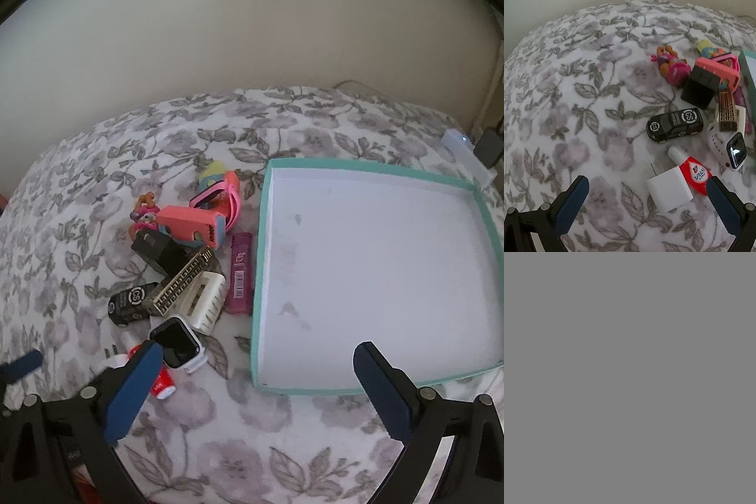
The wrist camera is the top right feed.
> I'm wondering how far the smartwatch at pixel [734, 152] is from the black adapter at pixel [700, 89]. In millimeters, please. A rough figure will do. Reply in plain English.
Looks like 85 mm.
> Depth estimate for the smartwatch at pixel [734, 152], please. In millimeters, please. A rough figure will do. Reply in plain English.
117 mm.
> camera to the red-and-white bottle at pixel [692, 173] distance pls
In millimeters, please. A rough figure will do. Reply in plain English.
Depth: 142 mm.
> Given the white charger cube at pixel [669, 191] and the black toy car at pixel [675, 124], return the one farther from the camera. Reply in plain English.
The black toy car, I'd say.
